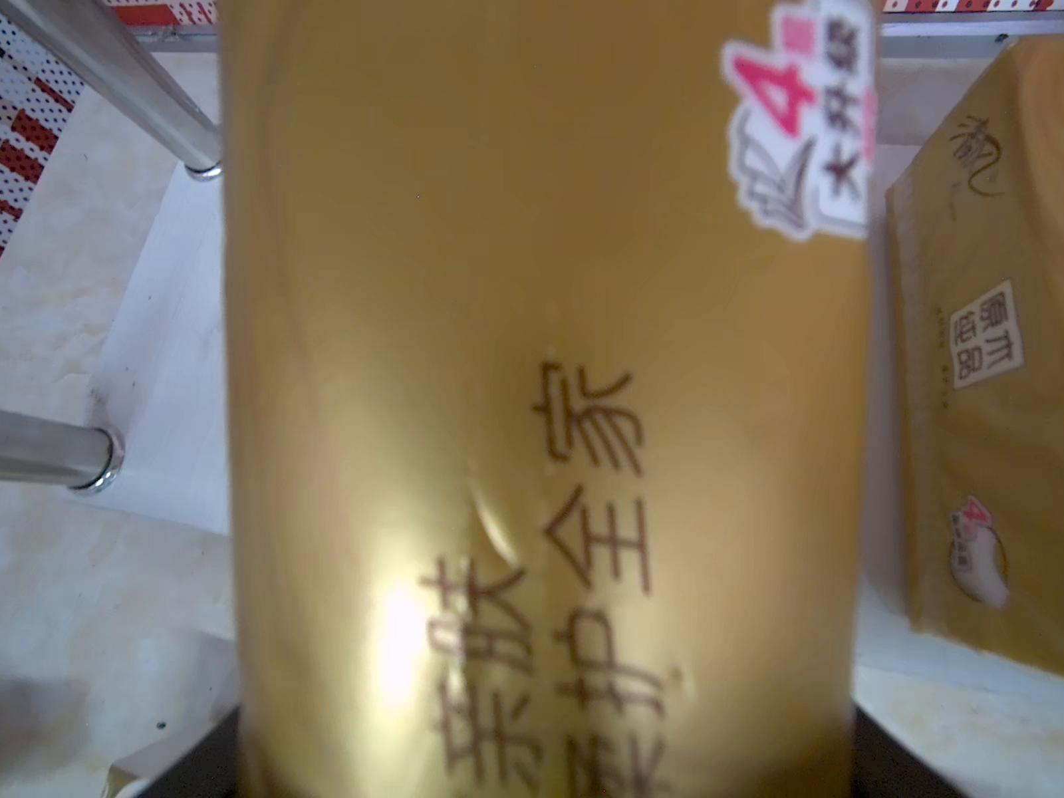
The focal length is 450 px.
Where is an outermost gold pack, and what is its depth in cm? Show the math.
Location: (1030, 197)
Endpoints: (1029, 39), (1029, 664)
Span in pixels = 664 − 39 = 625 px
Physical span ≈ 15.6 cm
Depth = focal length × physical span ÷ span in pixels = 450 × 15.6 ÷ 625 = 11.2 cm
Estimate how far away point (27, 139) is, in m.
0.40
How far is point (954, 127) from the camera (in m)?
0.15
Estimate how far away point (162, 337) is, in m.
0.22
